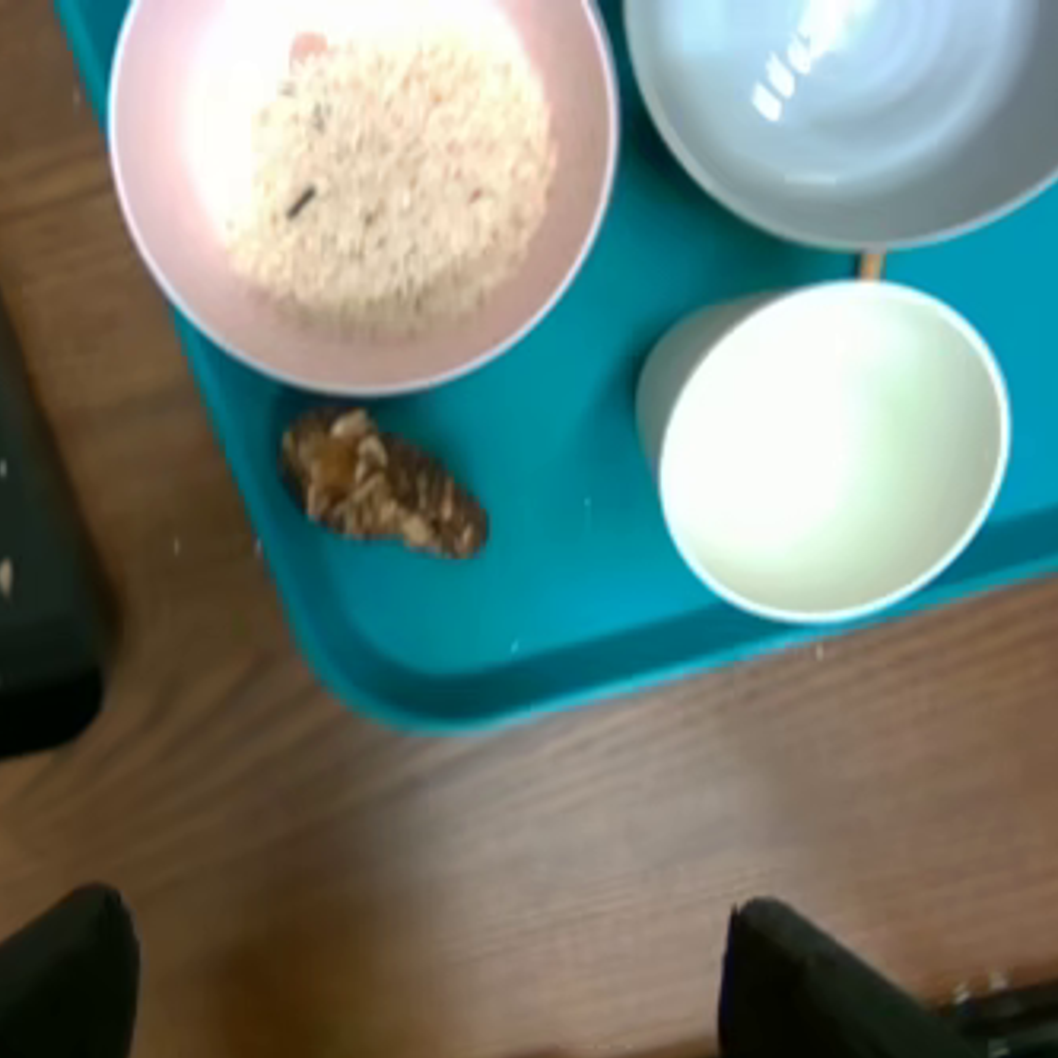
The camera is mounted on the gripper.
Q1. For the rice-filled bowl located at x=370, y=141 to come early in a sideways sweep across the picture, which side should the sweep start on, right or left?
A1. Left

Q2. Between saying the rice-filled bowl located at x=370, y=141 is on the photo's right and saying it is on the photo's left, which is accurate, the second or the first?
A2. The second

